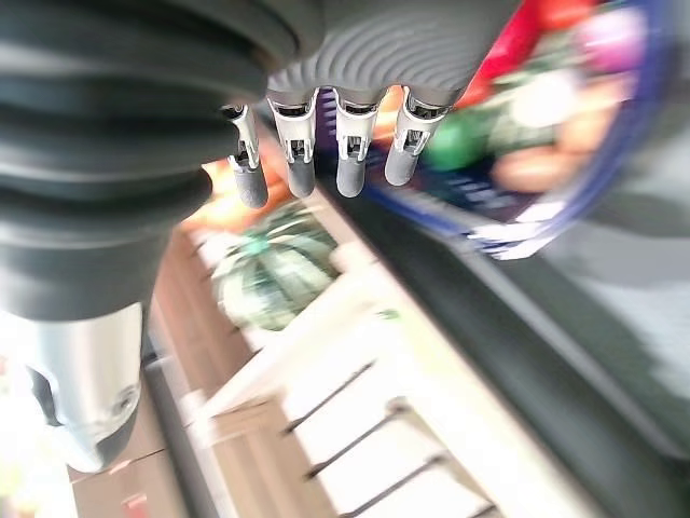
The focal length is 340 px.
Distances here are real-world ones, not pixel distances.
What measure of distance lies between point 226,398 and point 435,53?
1.803 feet

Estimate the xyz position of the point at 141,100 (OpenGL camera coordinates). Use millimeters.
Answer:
(-26, 24, -47)

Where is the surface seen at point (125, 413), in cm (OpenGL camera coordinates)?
(-4.9, -3.3, -8.2)

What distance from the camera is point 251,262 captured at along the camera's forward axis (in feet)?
1.734

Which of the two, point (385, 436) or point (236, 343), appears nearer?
point (385, 436)

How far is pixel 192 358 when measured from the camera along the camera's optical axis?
1.963 feet

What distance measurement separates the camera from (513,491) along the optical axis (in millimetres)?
383

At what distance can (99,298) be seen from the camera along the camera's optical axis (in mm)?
62

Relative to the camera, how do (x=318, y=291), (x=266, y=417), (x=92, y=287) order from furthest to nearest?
1. (x=266, y=417)
2. (x=318, y=291)
3. (x=92, y=287)

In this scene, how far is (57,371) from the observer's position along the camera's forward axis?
0.211ft

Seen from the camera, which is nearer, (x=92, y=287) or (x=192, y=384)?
(x=92, y=287)

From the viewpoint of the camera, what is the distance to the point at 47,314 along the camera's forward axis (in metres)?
0.058

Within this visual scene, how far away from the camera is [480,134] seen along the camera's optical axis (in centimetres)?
50.1

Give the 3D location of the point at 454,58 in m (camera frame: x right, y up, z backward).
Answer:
(0.030, 0.051, -0.081)

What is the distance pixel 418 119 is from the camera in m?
0.141

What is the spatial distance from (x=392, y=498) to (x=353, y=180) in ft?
1.740

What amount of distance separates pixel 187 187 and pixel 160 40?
0.024 m

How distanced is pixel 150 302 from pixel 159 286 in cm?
65.5

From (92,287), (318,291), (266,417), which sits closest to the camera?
(92,287)

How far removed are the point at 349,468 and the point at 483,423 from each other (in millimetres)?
271

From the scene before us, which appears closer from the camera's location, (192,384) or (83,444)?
(83,444)

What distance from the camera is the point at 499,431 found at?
39.1cm

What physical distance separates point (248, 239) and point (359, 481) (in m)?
0.435
